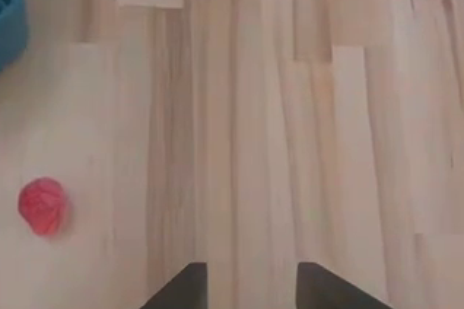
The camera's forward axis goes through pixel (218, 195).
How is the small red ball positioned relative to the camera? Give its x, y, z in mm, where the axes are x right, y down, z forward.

-89, 3, 241

